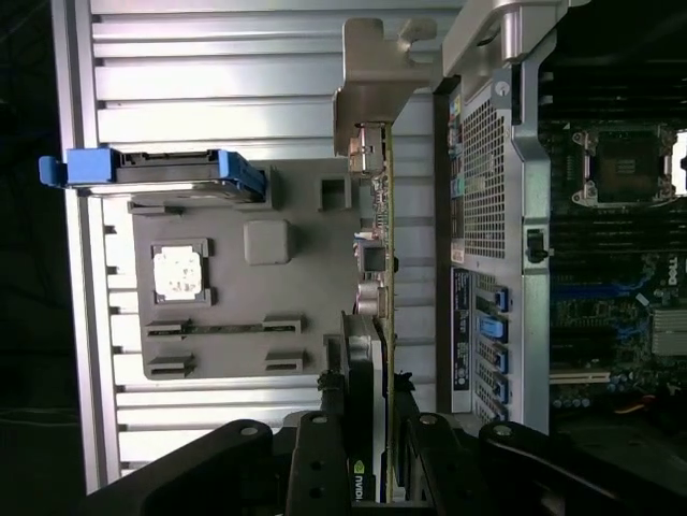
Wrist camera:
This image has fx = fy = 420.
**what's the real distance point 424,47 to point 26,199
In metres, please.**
1.283 meters

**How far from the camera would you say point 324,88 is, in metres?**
0.405 meters

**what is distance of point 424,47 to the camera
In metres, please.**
0.401 meters

